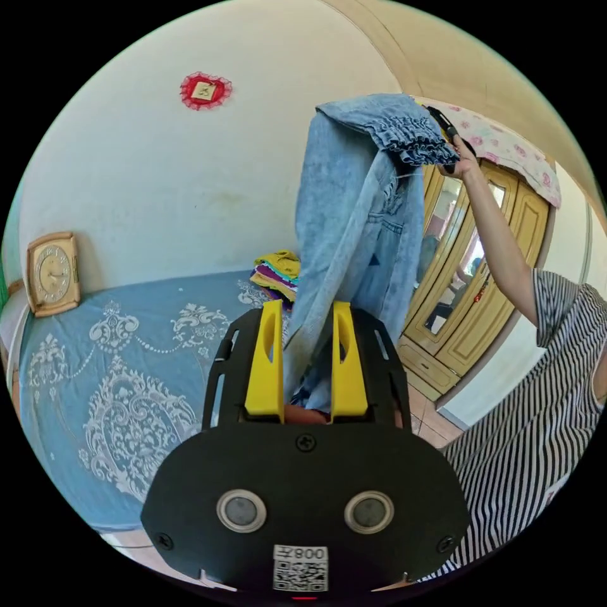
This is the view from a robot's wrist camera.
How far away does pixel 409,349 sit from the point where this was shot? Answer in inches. about 72.7in
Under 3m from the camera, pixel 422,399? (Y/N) Y
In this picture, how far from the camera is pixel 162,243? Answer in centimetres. about 84.4cm
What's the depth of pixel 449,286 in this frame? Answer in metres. about 1.513m
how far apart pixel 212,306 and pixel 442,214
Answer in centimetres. about 228.9cm
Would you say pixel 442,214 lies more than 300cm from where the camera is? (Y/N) N
